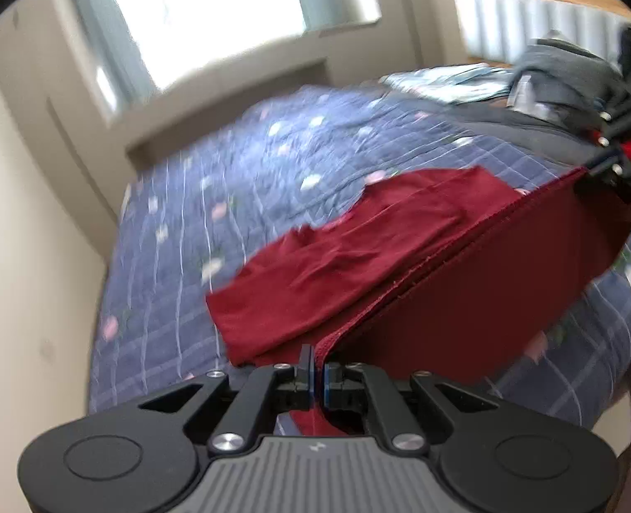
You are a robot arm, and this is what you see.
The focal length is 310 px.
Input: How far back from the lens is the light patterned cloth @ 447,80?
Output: 109.8 centimeters
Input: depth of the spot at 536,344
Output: 24.9 centimeters
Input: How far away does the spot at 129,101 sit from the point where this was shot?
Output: 167.9 centimeters
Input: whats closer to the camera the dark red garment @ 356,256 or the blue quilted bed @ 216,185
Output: the dark red garment
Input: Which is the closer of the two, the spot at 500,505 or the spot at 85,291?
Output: the spot at 500,505
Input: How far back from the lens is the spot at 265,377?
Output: 9.2 centimeters
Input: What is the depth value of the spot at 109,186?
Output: 156.2 centimeters
